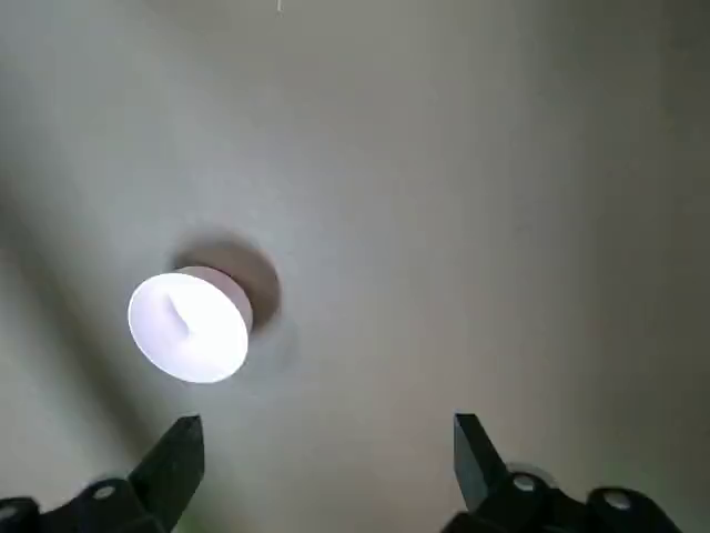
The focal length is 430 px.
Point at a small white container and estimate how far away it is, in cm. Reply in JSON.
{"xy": [189, 313], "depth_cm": 41.9}
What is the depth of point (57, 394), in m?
0.521
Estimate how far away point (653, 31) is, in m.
0.300
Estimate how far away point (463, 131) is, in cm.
34.3
